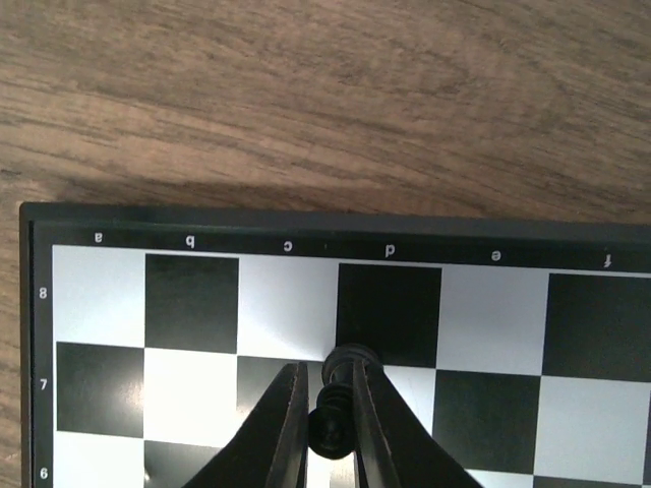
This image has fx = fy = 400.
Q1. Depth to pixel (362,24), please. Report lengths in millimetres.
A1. Somewhere near 135 mm.

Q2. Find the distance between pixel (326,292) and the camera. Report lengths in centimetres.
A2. That's 12.4 cm.

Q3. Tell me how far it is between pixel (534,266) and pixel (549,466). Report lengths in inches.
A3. Roughly 2.4 in.

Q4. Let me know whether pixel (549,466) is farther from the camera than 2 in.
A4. yes

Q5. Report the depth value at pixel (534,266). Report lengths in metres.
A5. Roughly 0.118 m from the viewpoint.

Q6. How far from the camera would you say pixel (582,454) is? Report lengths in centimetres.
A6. Maybe 12.0 cm.

